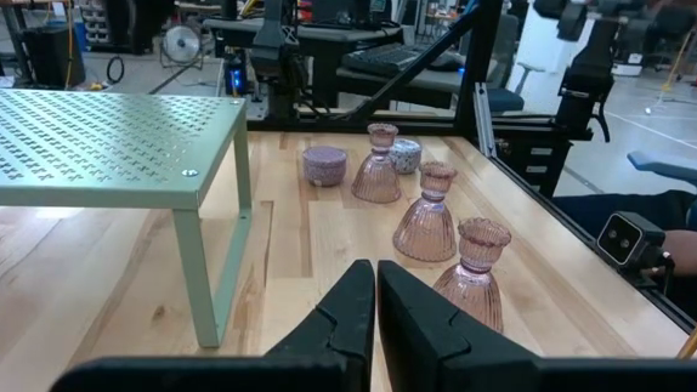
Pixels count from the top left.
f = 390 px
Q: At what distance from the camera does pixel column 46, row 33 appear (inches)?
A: I'd estimate 124.6 in.
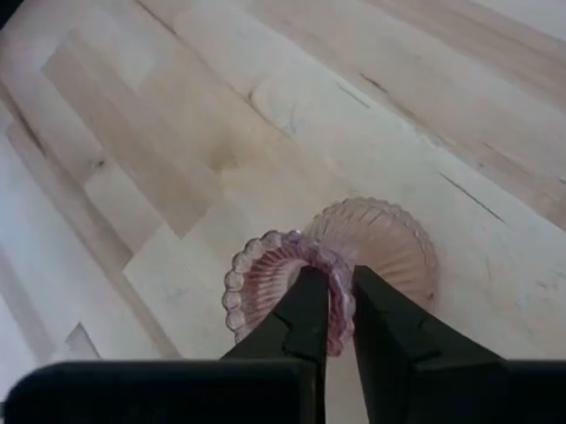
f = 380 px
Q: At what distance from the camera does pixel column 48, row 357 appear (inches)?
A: I'd estimate 10.7 in.
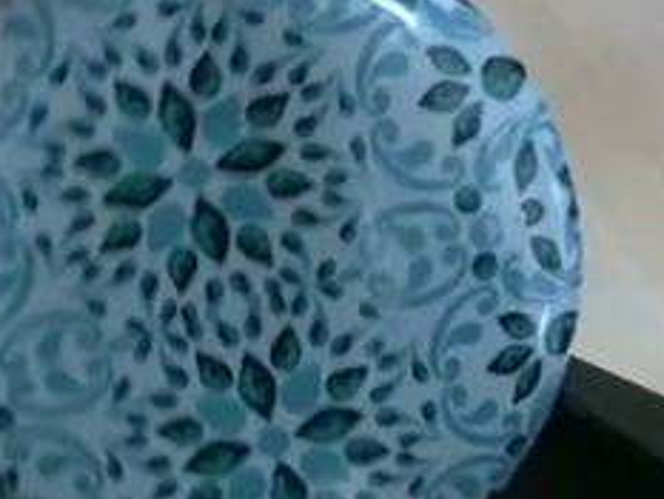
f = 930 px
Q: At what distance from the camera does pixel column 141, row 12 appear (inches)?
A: I'd estimate 2.8 in.
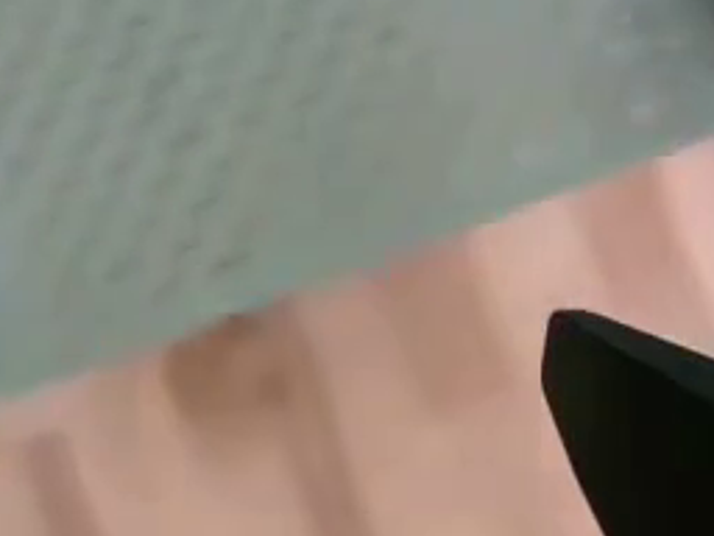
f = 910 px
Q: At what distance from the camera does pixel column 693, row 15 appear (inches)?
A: I'd estimate 10.0 in.
